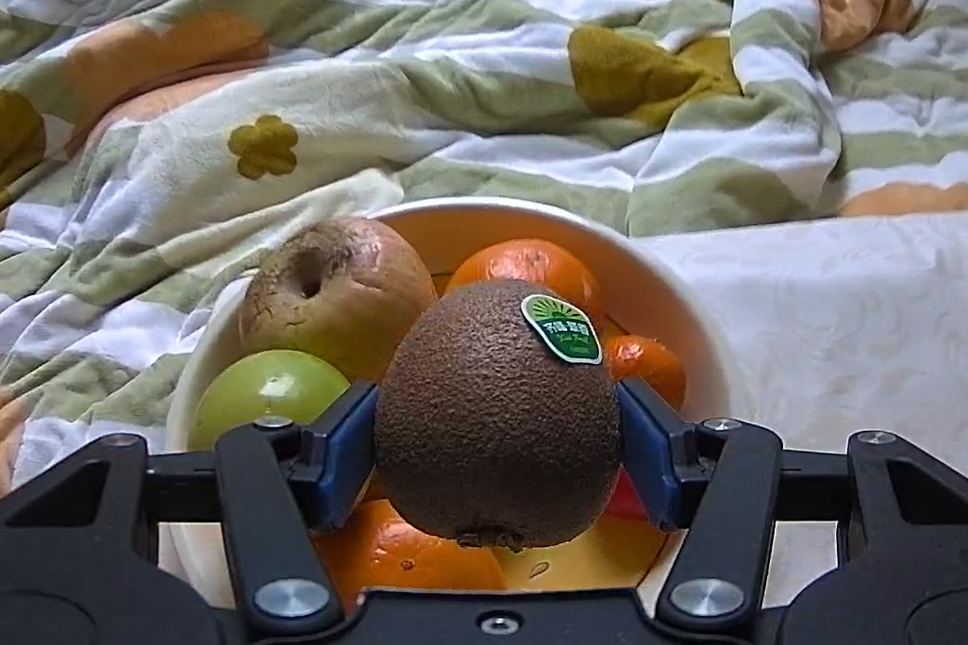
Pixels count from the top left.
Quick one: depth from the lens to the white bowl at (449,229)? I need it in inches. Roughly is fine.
11 in
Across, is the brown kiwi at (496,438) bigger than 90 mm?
nope
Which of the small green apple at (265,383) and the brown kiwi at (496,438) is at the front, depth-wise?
the brown kiwi
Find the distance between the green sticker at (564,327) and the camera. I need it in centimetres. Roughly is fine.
13 cm
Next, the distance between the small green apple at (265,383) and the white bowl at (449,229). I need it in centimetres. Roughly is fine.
12 cm
